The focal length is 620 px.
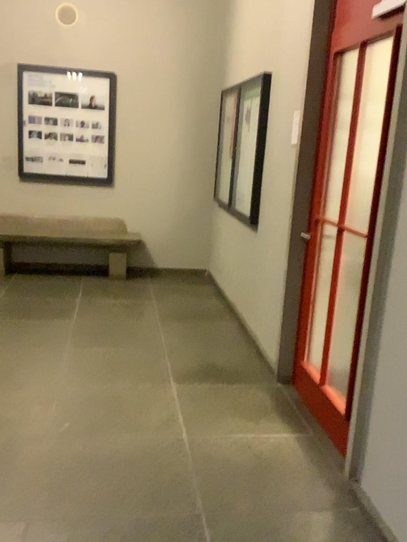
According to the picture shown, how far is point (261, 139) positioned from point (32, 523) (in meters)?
3.31

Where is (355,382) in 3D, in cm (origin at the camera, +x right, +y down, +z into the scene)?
(68, 50, 274)

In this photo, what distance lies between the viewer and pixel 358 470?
2743 millimetres

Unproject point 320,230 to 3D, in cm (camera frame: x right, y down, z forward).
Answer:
(68, -24, 360)

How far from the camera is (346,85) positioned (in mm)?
3287

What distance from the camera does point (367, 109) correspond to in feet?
10.0

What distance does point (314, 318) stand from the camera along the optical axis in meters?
3.66

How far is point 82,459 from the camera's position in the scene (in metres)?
2.89

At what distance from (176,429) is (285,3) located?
2.96 m

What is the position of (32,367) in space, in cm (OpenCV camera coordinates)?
(-109, 62, 397)

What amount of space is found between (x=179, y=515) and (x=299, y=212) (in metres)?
2.00

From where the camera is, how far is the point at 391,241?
2.49 metres

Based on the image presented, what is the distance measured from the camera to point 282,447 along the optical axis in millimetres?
3132

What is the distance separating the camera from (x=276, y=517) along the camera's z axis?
2513 millimetres

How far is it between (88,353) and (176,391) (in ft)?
2.71

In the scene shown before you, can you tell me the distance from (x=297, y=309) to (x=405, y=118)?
1731 mm

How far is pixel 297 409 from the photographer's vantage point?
11.9 feet

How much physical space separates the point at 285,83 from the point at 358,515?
2.87 m
